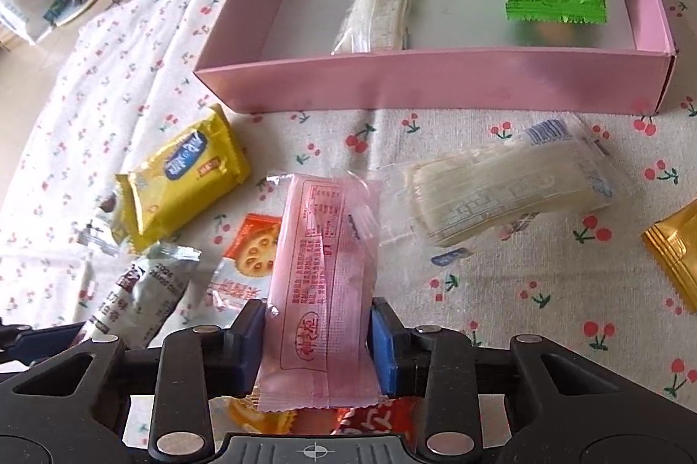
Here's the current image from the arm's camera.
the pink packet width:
30 mm
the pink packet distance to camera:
123 mm
